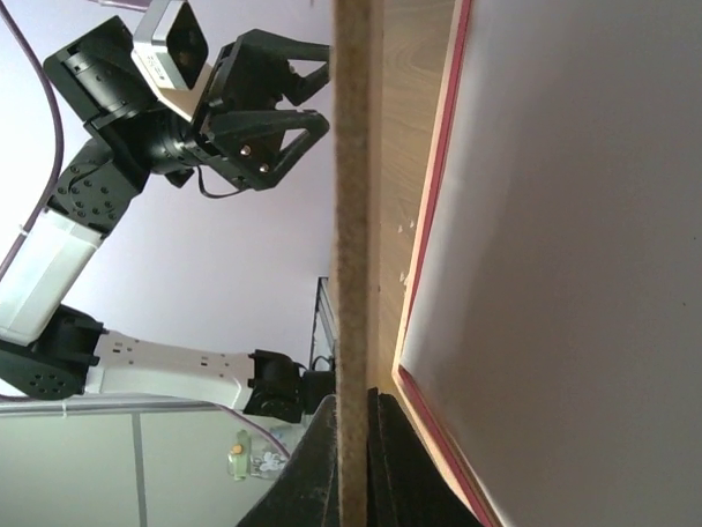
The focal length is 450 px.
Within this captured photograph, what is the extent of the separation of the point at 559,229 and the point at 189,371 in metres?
0.48

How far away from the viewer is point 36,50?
68.3cm

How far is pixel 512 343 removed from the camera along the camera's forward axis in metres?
0.27

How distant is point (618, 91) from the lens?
0.20 m

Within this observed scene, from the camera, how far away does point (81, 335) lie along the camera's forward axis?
51.4 cm

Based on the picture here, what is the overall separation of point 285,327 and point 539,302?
2.525ft

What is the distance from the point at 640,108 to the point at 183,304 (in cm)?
85.2

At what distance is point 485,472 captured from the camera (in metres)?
0.29

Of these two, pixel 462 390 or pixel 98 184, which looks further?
pixel 98 184

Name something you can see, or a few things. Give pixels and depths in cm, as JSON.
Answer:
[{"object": "white sheet", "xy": [588, 274], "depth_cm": 21.4}]

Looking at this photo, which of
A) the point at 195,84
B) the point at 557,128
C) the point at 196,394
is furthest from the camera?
the point at 196,394

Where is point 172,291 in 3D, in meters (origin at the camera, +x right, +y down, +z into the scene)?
(-0.345, 0.055, 0.878)

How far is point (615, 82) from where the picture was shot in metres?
0.20

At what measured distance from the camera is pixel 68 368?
0.48m

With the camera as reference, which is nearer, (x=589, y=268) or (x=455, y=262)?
(x=589, y=268)

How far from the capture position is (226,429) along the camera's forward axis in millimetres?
1044

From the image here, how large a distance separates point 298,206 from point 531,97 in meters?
0.63

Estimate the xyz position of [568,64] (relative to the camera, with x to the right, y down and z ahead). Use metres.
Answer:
(0.114, -0.104, 0.233)
